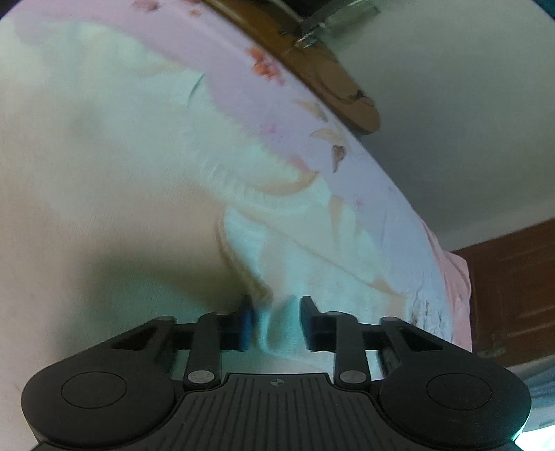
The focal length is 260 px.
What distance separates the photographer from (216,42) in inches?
8.36

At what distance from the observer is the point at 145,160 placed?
0.433ft

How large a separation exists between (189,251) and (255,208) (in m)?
0.063

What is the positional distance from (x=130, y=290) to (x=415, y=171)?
1384mm

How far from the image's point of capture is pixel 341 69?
2.586 feet

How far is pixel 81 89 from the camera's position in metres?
0.105

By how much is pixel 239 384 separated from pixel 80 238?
0.100 metres

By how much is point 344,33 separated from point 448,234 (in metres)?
1.442

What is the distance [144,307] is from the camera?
115mm

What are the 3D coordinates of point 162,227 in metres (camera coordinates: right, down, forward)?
(-0.063, -0.007, 0.131)

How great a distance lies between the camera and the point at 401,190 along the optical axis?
4.280 ft

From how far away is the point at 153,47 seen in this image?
15.3cm

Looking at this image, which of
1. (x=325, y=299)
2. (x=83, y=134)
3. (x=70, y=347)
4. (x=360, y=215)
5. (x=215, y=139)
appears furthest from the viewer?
(x=360, y=215)

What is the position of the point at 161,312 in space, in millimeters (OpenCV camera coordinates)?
(-60, 37, 121)

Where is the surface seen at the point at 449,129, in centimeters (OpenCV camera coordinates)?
(79.8, -51.5, 93.1)

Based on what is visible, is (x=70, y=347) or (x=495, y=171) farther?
(x=495, y=171)

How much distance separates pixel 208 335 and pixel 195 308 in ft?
0.189

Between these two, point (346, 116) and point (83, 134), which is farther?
point (346, 116)

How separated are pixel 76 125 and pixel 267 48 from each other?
545mm

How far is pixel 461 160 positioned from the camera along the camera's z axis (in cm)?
104.3

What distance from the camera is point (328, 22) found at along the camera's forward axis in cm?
60.7

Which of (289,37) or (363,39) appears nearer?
(289,37)

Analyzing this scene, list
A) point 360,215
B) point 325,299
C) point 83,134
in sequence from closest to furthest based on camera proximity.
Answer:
point 83,134 → point 325,299 → point 360,215
